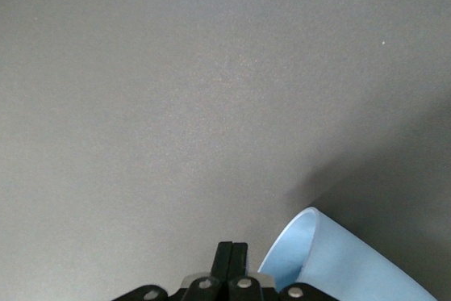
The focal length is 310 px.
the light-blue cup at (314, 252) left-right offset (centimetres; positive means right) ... 3.7
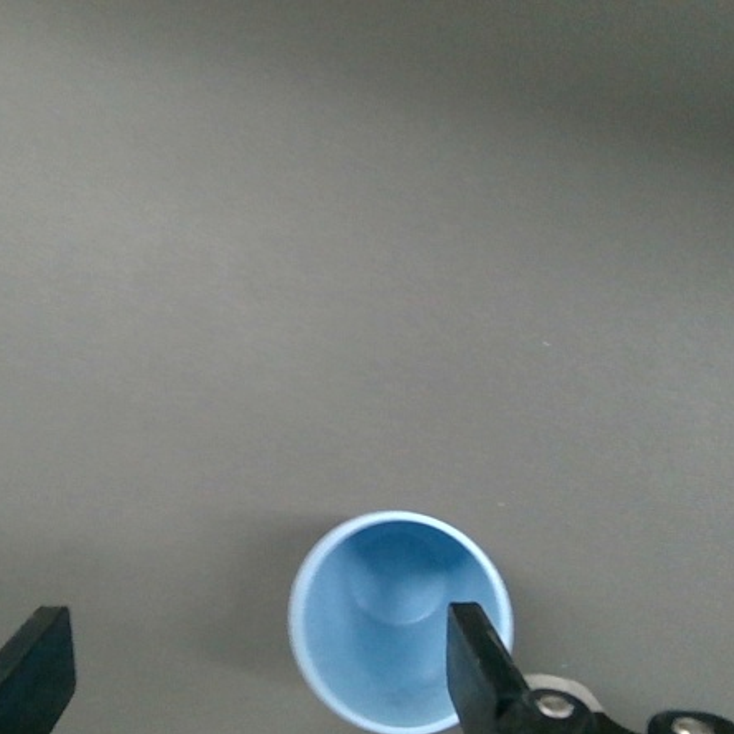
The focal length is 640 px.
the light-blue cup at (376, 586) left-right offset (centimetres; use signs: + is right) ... 4.8
